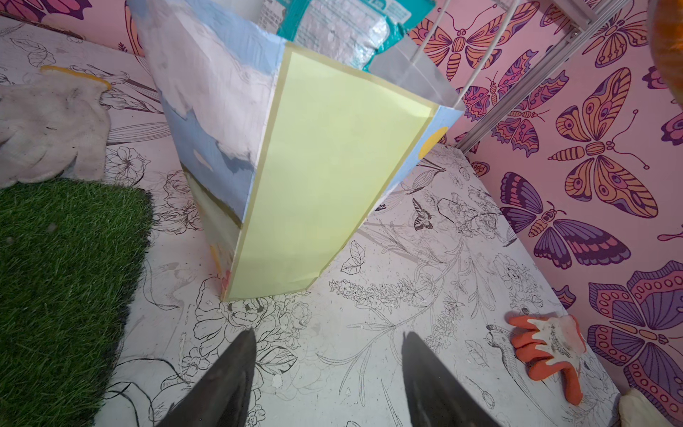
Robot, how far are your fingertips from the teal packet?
Approx. 0.159 metres
